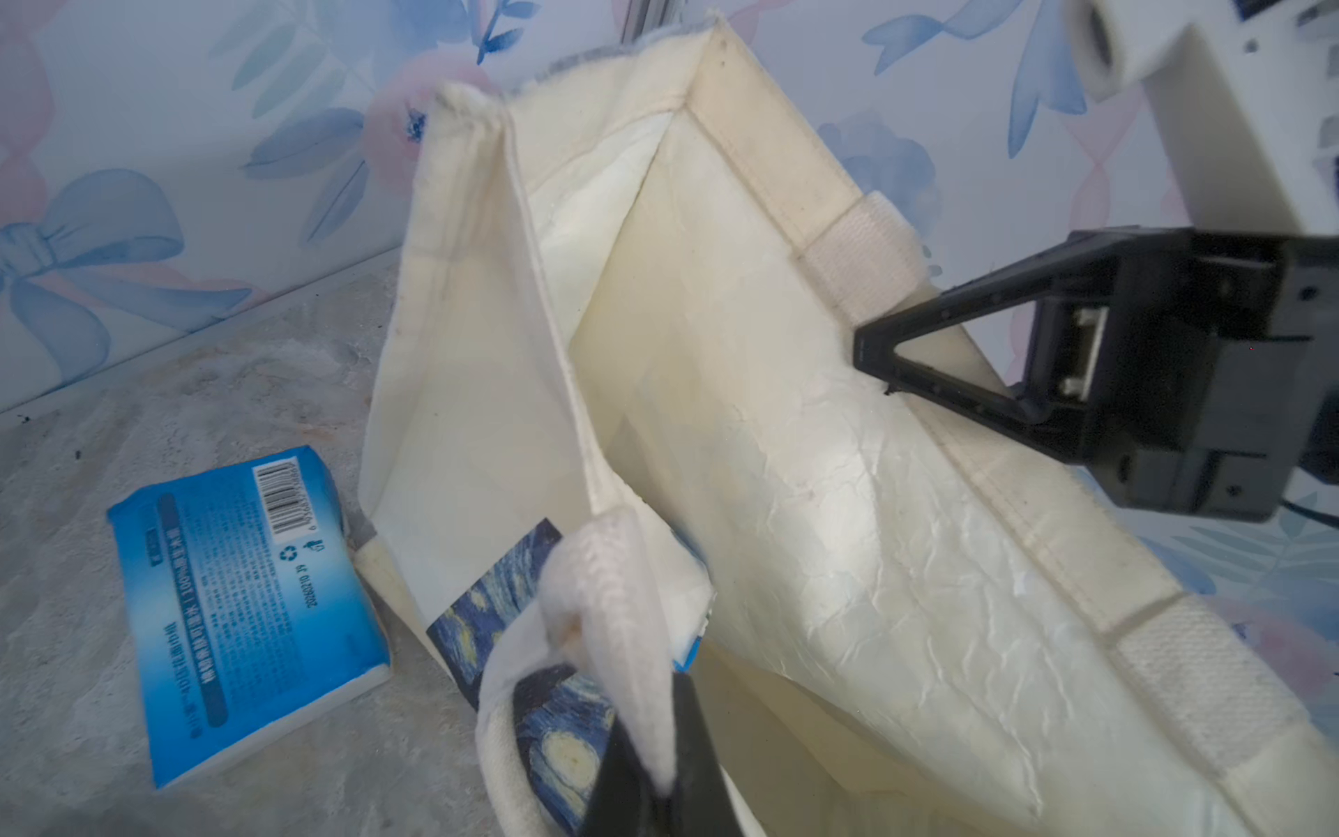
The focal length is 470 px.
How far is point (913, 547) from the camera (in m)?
0.19
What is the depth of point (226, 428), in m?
0.32
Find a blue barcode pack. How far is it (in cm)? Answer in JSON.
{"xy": [253, 617], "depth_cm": 23.0}
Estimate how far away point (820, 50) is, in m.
0.42
